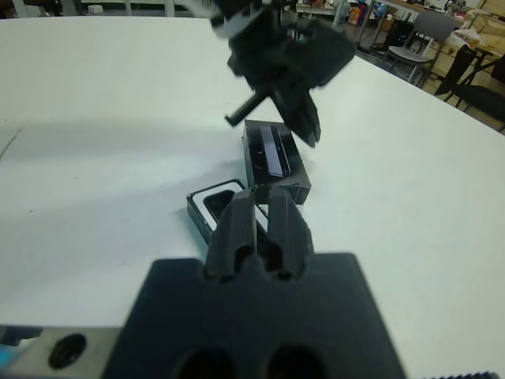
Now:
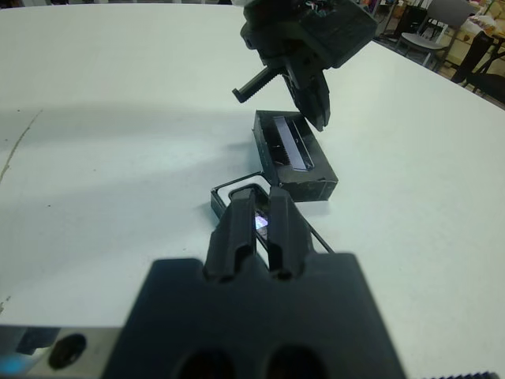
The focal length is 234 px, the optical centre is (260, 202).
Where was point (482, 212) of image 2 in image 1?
[450, 218]
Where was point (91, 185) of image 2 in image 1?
[71, 192]
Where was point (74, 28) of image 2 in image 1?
[64, 39]
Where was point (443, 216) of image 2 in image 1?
[412, 221]
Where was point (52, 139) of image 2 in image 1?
[35, 147]
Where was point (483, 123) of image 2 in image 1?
[457, 133]
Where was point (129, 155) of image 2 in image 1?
[109, 163]
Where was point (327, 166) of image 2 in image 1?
[300, 173]
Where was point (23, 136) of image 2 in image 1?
[7, 144]
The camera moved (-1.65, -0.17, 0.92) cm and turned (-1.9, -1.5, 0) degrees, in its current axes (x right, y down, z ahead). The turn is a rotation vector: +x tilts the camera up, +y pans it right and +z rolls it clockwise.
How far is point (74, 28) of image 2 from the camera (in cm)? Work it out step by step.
Same point in image 1: (64, 39)
Lens distortion: too large to triangulate
Depth by eye: about 39.8 cm
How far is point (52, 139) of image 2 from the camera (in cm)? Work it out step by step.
Same point in image 1: (35, 147)
Lens distortion: small
With the camera's turn undone = (35, 147) rotated by (1.9, 1.5, 0) degrees = (45, 140)
Shift in x = 45 - 52 = -7 px, too small to triangulate
Depth by eye: about 21.6 cm
